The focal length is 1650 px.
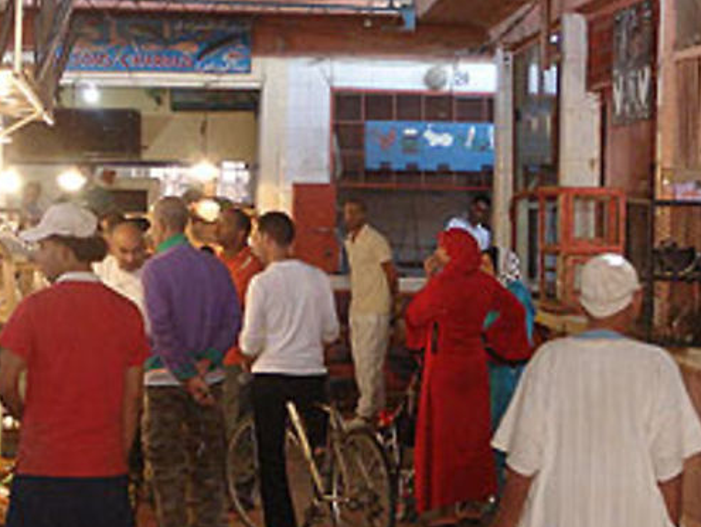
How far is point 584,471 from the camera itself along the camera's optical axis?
4.72m

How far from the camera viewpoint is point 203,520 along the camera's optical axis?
8474 millimetres

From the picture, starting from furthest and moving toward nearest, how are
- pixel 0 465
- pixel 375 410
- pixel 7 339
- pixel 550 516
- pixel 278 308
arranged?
pixel 375 410 → pixel 0 465 → pixel 278 308 → pixel 7 339 → pixel 550 516

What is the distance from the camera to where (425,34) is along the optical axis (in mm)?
18285

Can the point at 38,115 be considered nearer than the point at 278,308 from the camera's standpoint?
No

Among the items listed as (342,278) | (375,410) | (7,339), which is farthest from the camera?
(342,278)

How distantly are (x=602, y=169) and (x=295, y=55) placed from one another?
6615 mm

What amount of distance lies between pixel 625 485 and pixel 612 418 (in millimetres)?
190

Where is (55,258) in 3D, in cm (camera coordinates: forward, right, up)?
(599, -107, 2)

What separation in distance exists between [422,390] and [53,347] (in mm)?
4485

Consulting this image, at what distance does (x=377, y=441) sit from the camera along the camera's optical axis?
8.85 meters

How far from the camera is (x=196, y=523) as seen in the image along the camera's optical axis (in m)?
8.46

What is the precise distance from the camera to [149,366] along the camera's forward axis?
8293 mm

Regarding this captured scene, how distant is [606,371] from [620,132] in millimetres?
7897

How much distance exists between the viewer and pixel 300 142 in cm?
1963

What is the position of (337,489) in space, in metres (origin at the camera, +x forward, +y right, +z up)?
(9.24, -0.07, -1.26)

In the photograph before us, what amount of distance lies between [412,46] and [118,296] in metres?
12.7

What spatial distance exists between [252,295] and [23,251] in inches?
182

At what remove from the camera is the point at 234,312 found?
8.44 metres

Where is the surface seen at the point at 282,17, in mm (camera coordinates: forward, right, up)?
(18569, -766, 2767)

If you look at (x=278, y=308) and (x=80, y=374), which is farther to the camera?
(x=278, y=308)

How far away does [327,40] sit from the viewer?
61.4 ft

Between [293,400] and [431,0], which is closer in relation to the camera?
[293,400]
